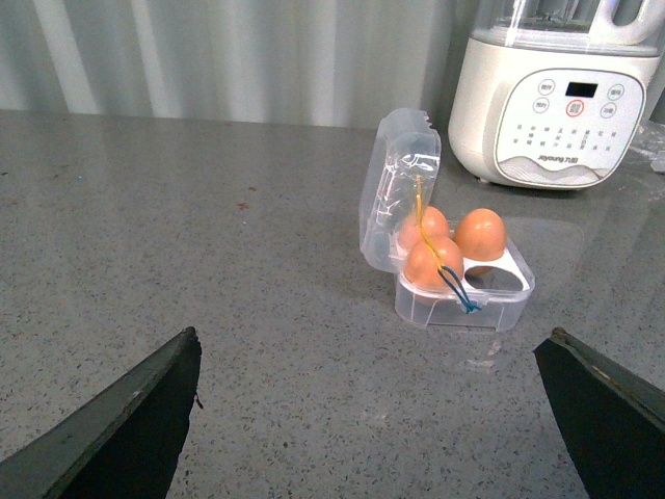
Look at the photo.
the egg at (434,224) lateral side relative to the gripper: Right.
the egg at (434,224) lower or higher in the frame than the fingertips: Higher.
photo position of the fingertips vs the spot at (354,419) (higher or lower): Higher.
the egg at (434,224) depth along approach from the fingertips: 216mm.
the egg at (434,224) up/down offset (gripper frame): Down 72mm.
